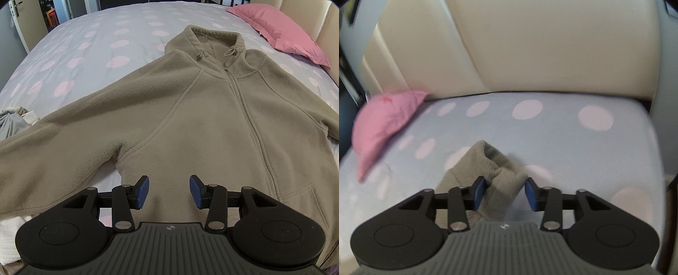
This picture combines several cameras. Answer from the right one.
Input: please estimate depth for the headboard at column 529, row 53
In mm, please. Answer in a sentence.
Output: In this image, the depth of the headboard at column 529, row 53 is roughly 301 millimetres.
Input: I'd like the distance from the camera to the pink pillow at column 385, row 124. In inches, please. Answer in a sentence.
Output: The z-distance from the camera to the pink pillow at column 385, row 124 is 17.2 inches.
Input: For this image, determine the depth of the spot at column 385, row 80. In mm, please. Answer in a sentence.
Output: The spot at column 385, row 80 sits 682 millimetres from the camera.
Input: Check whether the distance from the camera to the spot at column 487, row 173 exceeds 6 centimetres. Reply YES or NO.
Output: YES
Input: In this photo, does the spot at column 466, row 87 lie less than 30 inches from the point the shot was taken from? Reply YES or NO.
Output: YES
